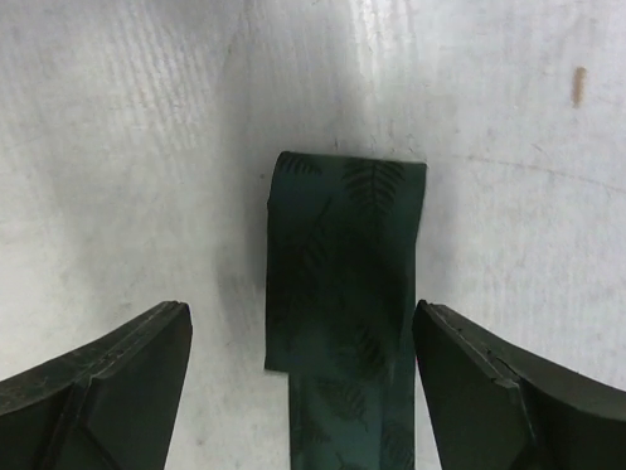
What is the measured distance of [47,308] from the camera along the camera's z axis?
0.601ft

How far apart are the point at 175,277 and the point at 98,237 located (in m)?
0.030

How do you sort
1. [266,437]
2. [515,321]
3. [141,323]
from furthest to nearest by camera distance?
[266,437] > [515,321] > [141,323]

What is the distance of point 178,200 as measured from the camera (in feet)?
0.552

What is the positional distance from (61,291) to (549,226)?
17.8cm

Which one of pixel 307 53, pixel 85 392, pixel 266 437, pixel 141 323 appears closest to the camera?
pixel 85 392

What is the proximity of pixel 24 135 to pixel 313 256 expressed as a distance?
10.4 cm

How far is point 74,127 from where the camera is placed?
0.158m

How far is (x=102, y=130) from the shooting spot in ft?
0.522

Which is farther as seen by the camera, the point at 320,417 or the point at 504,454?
the point at 320,417

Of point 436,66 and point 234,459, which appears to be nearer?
point 436,66

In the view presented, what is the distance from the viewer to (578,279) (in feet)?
0.596

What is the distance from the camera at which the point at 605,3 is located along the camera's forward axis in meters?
0.147

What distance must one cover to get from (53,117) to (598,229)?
188 millimetres

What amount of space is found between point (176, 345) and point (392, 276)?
0.208 ft

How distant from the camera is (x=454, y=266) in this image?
179 mm

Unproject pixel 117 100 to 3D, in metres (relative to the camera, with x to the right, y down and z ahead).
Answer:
(-0.062, -0.043, 0.155)

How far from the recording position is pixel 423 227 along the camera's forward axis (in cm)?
17.3

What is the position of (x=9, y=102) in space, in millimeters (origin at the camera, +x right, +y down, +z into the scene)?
(-97, -42, 155)

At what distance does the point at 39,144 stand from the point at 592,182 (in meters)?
0.184

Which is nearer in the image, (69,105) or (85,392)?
(85,392)

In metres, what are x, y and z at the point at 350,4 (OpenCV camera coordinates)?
(0.011, -0.068, 0.146)

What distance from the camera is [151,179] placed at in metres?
0.165
